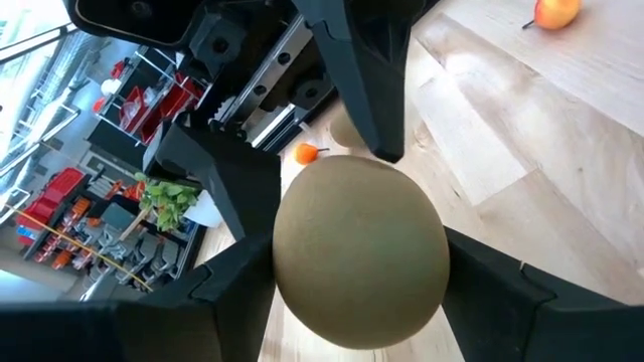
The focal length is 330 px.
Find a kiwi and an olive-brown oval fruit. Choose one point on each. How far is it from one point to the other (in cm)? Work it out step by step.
Kiwi: at (360, 254), depth ~ 7.7 cm
Olive-brown oval fruit: at (343, 131), depth ~ 37.4 cm
Difference across the image ~ 7.9 cm
Depth difference = 37.4 - 7.7 = 29.7 cm
Straight-line distance = sqrt(difference across the image**2 + depth difference**2) = sqrt(7.9**2 + 29.7**2) = 30.7 cm
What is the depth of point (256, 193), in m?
0.154
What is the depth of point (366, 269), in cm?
7.7
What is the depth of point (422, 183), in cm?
28.1
